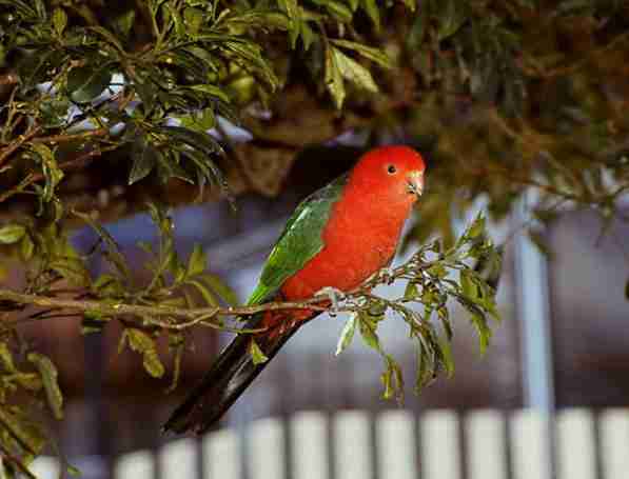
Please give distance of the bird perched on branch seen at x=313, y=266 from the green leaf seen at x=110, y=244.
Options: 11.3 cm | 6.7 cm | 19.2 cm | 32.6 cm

32.6 cm

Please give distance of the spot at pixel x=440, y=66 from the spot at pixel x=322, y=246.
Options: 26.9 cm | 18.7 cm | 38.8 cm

26.9 cm

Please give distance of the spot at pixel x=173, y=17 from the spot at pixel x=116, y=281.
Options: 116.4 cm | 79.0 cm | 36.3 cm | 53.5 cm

36.3 cm

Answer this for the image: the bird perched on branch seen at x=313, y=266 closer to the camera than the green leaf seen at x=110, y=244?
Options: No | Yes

No

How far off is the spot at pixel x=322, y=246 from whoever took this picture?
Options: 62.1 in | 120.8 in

62.1 in

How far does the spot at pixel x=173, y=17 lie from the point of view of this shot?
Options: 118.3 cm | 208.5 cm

118.3 cm

